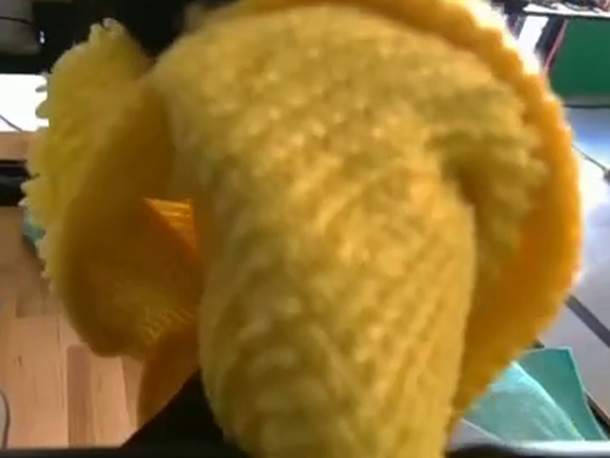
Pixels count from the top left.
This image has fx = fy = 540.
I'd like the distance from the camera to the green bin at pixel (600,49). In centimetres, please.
The green bin at pixel (600,49) sits about 401.3 centimetres away.
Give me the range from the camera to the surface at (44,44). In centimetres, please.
Estimated at 83.7 centimetres.
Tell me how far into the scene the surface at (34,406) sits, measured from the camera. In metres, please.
It's roughly 0.384 metres from the lens.
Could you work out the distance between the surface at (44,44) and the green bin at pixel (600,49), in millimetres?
About 4092 millimetres, straight-line.
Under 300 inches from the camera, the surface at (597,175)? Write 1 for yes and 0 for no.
1
